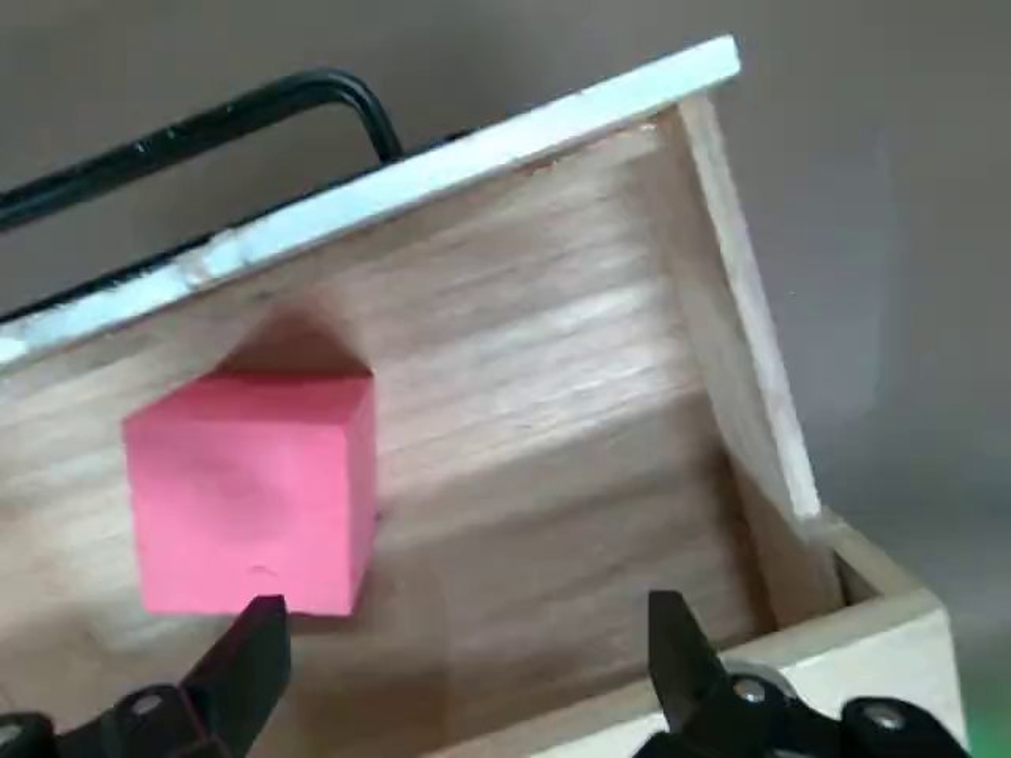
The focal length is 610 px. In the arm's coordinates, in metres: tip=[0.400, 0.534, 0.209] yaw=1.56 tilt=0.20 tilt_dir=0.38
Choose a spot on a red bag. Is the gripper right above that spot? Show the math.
Red bag: pixel (255, 491)
Where the gripper would land: (468, 462)
Error right in the picture ≈ -0.057 m
Error up in the picture ≈ 0.021 m, ignoring height (the point only appears below the landing spot because of the viewpoint)
Picture right, in the arm's axes = (cos(yaw), sin(yaw)) = (cos(1.56), sin(1.56)) = (0.011, 1.000)
Picture up, in the arm's axes = (-sin(yaw), cos(yaw)) = (-1.000, 0.011)
Move = error right · picture right + error up · picture up = -0.057 · (0.011, 1.000) + 0.021 · (-1.000, 0.011) = (-0.022, -0.057) m
Target = tip + move = (0.400, 0.534) + (-0.022, -0.057) = (0.378, 0.477) m
Length of the move = √((-0.022)² + (-0.057)²) = 0.061 m
Lined up (within 0.02 m)? 0.061 ≥ 0.02, so no
